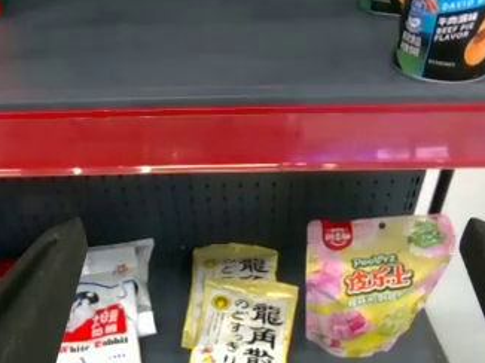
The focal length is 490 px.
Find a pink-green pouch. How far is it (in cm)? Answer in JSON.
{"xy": [377, 283], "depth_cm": 58.5}
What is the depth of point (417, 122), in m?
0.304
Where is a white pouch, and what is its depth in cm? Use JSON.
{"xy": [97, 335], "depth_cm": 64.9}
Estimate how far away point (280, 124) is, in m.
0.303
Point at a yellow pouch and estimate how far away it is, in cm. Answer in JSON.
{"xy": [241, 342], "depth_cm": 65.1}
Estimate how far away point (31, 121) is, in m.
0.300
